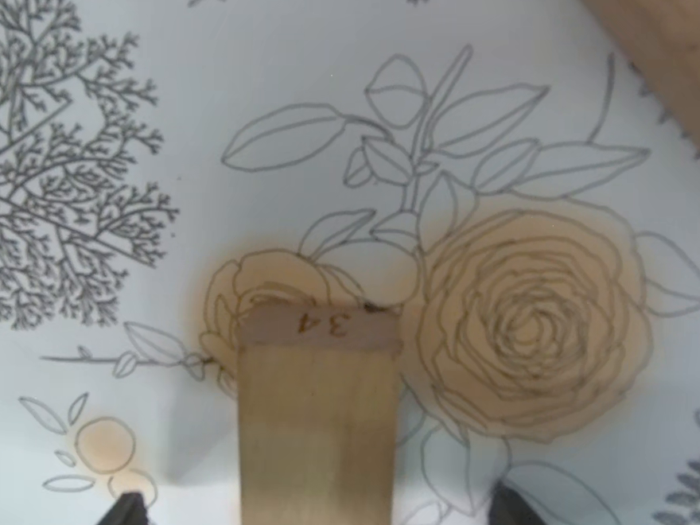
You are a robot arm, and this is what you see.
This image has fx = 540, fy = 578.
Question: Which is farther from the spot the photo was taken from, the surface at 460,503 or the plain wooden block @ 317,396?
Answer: The surface at 460,503 is farther.

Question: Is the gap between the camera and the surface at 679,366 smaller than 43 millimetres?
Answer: No.

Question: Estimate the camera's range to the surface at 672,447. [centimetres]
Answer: About 10.0 centimetres from the camera.

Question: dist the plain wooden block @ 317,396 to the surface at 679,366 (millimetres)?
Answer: About 60 millimetres apart.

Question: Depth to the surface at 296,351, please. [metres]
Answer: The camera is 0.081 metres from the surface at 296,351.

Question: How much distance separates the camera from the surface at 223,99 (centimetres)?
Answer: Looks like 8.4 centimetres.

